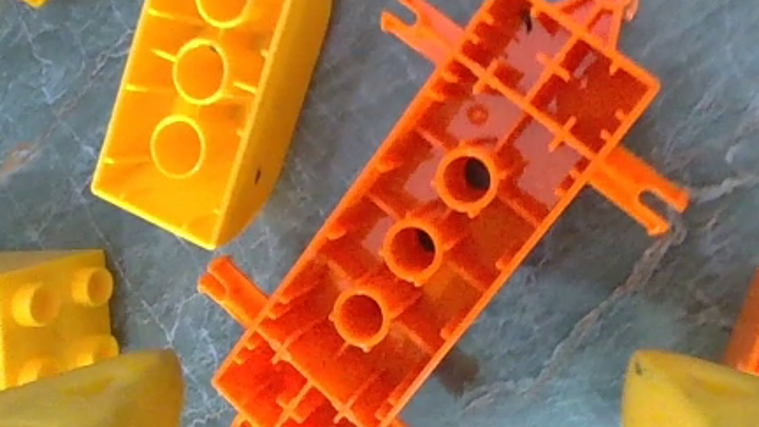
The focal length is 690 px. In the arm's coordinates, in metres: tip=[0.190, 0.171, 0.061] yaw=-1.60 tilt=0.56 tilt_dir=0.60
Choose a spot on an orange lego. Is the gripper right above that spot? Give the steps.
Orange lego: pixel (440, 238)
Where the gripper would land: (460, 325)
Error right in the image ≈ -0.002 m
Error up in the image ≈ 0.016 m
Image right, in the arm's axes = (cos(yaw), sin(yaw)) = (cos(-1.60), sin(-1.60)) = (-0.029, -1.000)
Image up, in the arm's axes = (-sin(yaw), cos(yaw)) = (1.000, -0.029)
Move = error right · image right + error up · image up = -0.002 · (-0.029, -1.000) + 0.016 · (1.000, -0.029) = (0.016, 0.002) m
Goal = tip + move = (0.190, 0.171) + (0.016, 0.002) = (0.206, 0.173) m
Length of the move = √(0.016² + 0.002²) = 0.016 m
Lined up (within 0.02 m)? 0.016 < 0.02, so yes
